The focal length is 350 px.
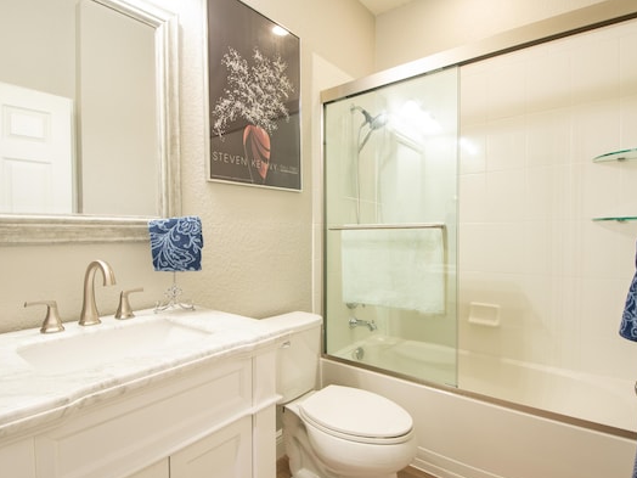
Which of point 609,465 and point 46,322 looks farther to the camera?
point 609,465

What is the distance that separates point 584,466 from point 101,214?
194 cm

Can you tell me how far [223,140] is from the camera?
1469 millimetres

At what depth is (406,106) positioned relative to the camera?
1.85 metres

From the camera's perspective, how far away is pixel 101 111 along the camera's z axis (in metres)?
1.13

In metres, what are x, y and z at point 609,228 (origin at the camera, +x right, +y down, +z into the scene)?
(1.46, -0.06, 1.87)

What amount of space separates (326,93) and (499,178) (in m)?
1.13

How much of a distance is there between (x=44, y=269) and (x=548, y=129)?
2410 mm

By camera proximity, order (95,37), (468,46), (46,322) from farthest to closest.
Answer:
(468,46) → (95,37) → (46,322)

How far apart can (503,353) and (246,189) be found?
1.74m

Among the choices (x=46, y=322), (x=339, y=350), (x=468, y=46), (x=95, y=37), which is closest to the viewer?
(x=46, y=322)

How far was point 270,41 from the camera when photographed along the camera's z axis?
1.71 meters

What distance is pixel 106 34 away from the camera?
44.9 inches

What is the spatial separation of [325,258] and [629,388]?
1.58 metres

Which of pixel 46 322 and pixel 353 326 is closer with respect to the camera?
pixel 46 322

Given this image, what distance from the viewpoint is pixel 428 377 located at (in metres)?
1.75

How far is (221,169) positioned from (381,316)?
120 centimetres

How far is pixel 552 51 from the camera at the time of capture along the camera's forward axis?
1990mm

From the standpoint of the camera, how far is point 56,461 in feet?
1.93

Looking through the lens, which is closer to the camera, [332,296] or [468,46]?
[468,46]

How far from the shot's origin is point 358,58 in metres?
2.41

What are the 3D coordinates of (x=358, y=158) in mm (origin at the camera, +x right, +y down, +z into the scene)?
(222, -461, 2047)

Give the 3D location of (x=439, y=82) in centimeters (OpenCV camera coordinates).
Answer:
(57, -74, 170)
